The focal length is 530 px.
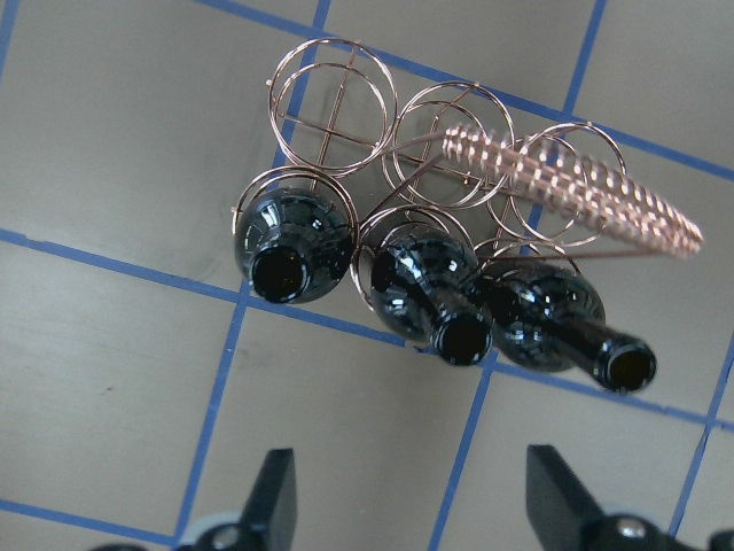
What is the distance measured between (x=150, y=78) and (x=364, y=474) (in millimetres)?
403

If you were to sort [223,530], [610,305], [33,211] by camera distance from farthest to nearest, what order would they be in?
[610,305] > [33,211] > [223,530]

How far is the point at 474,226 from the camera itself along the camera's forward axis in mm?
484

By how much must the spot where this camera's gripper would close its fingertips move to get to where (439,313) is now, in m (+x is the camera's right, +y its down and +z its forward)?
(0.019, -0.041, 0.080)

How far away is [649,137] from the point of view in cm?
49.2

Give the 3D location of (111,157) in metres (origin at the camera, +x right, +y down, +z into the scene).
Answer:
(-0.225, -0.098, 0.454)

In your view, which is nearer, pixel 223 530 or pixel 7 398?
pixel 223 530

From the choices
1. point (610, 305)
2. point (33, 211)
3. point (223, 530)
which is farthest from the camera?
point (610, 305)

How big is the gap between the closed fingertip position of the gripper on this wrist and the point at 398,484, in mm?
376

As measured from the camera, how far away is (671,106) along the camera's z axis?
0.49 meters

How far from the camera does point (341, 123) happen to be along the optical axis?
466mm

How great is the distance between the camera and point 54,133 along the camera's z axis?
1.469 ft

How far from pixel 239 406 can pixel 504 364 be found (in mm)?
250

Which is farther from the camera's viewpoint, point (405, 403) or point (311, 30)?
point (405, 403)

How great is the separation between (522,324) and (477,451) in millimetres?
231

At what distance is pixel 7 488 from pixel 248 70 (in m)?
0.43

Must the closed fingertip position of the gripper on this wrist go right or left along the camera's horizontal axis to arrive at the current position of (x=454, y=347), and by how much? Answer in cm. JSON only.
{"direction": "right", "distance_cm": 2.5}

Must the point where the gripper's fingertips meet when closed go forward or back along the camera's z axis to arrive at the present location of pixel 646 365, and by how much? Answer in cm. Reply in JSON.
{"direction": "forward", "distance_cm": 8.6}

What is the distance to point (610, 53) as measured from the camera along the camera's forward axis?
1.575ft

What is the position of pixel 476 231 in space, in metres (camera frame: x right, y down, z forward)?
(0.094, -0.037, 0.484)

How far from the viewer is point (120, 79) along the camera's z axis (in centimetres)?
44.7

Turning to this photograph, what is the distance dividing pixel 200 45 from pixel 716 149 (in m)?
0.48

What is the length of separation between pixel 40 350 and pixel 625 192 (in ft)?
1.60

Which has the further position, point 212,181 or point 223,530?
point 212,181

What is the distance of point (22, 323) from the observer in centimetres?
46.2

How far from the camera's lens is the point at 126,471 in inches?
19.06

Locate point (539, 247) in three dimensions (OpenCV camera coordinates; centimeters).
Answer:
(15.3, -2.3, 49.0)
